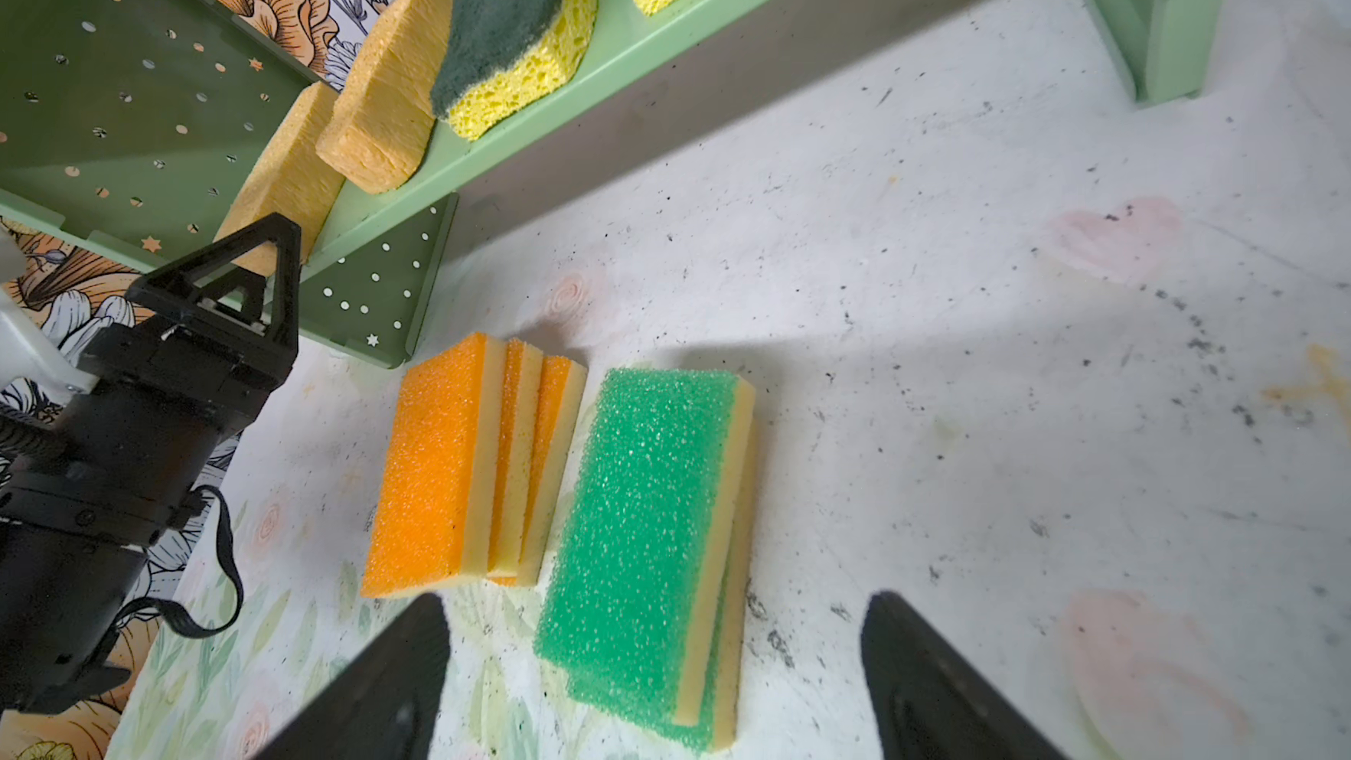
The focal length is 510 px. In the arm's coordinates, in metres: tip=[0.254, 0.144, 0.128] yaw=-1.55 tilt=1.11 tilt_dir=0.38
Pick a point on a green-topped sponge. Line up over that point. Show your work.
Green-topped sponge: at (625, 627)
Spot straight below the gripper: (852, 632)
Gap right in the image ≈ -0.068 m
Gap up in the image ≈ 0.002 m
Image right, in the arm's axes = (cos(yaw), sin(yaw)) = (cos(-1.55), sin(-1.55)) = (0.021, -1.000)
Image up, in the arm's axes = (-sin(yaw), cos(yaw)) = (1.000, 0.021)
Move = gap right × image right + gap up × image up = -0.068 × (0.021, -1.000) + 0.002 × (1.000, 0.021) = (0.001, 0.068) m
Goal = tip + move = (0.254, 0.144) + (0.001, 0.068) = (0.255, 0.212) m
Length of the move = √(0.001² + 0.068²) = 0.068 m
Lined up before the move (within 0.02 m)? 0.068 ≥ 0.02, so no
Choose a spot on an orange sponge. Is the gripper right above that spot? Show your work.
Orange sponge: at (523, 356)
Spot straight below the gripper: (852, 632)
Gap right in the image ≈ -0.148 m
Gap up in the image ≈ 0.132 m
Image right, in the arm's axes = (cos(yaw), sin(yaw)) = (cos(-1.55), sin(-1.55)) = (0.021, -1.000)
Image up, in the arm's axes = (-sin(yaw), cos(yaw)) = (1.000, 0.021)
Move = gap right × image right + gap up × image up = -0.148 × (0.021, -1.000) + 0.132 × (1.000, 0.021) = (0.129, 0.151) m
Goal = tip + move = (0.254, 0.144) + (0.129, 0.151) = (0.383, 0.295) m
Length of the move = √(0.129² + 0.151²) = 0.199 m
Lined up (within 0.02 m)? 0.199 ≥ 0.02, so no
